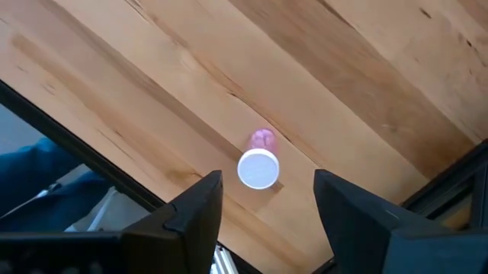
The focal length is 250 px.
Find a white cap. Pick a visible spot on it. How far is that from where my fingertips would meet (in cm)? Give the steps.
Where the fingertips would meet: at (272, 179), depth ≈ 10.9 cm
White cap: at (258, 166), depth ≈ 15.6 cm
Forward = object depth - fingertip depth = 15.6 - 10.9 = 4.7 cm
Right of the fingertips ≈ -0.5 cm
Down from the fingertips ≈ 0.0 cm
Straight-line distance = √(forward² + right² + down²) = √(4.7² + (-0.5)² + 0.0²) = 4.7 cm
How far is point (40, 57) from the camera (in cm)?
21.6
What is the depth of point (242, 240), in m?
0.253
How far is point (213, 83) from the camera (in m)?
0.206
